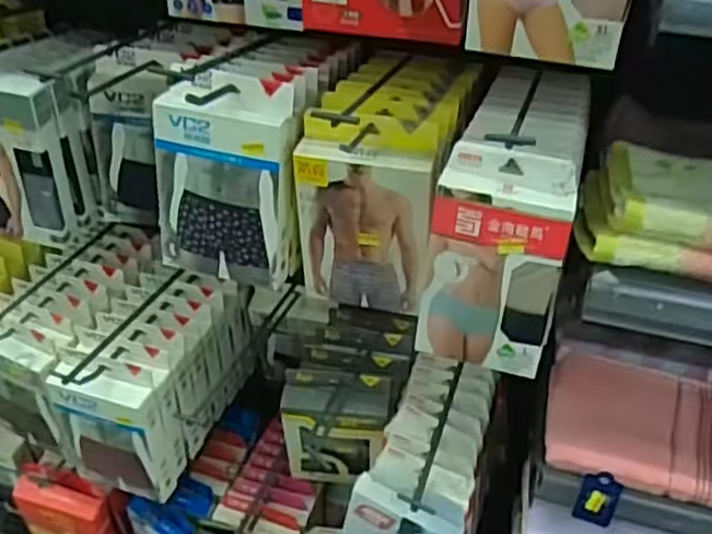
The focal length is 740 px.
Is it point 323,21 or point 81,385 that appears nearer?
point 323,21

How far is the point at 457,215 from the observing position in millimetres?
618

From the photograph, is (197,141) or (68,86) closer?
(197,141)

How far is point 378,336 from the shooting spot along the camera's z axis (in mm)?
990

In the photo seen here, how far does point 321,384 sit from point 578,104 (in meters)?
0.454

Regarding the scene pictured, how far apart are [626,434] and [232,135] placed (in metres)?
0.504

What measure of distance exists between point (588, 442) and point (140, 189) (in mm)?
591

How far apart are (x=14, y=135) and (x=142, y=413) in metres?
0.349

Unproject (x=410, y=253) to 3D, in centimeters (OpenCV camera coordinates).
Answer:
(5.4, -1.4, 73.0)

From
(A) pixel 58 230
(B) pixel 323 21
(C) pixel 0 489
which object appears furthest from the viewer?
(C) pixel 0 489

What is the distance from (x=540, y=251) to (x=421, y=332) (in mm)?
144

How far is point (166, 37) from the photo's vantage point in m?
0.891

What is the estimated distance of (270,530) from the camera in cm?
101.9

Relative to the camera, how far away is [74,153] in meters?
0.864

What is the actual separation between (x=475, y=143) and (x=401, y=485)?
1.248ft

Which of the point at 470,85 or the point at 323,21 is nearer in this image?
the point at 323,21

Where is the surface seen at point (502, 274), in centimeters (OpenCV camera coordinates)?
(12.6, 0.6, 63.2)

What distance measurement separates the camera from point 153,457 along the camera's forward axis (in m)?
0.936

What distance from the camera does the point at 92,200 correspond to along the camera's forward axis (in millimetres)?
917

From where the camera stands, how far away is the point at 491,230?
2.019ft

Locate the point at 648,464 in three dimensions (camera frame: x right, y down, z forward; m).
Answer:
(0.294, 0.199, 0.740)

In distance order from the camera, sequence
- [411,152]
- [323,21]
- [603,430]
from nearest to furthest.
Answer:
1. [323,21]
2. [411,152]
3. [603,430]

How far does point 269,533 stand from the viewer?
39.98 inches
